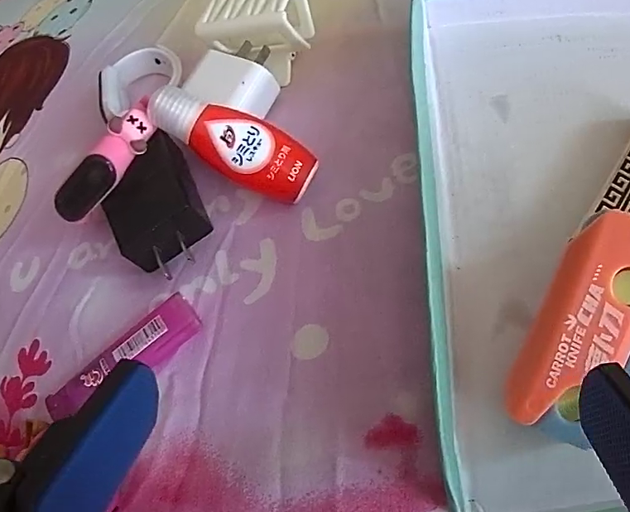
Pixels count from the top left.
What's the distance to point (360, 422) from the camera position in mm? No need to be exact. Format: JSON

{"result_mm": 166}

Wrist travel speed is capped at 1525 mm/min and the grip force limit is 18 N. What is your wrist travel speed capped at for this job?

1525 mm/min

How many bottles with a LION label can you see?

Just one

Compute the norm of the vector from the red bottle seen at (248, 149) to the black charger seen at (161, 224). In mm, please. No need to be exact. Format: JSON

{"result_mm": 47}

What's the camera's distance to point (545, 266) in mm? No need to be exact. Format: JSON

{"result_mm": 168}

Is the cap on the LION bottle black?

No, the cap on the LION bottle is white.

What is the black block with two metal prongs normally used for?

Charging devices from a wall outlet

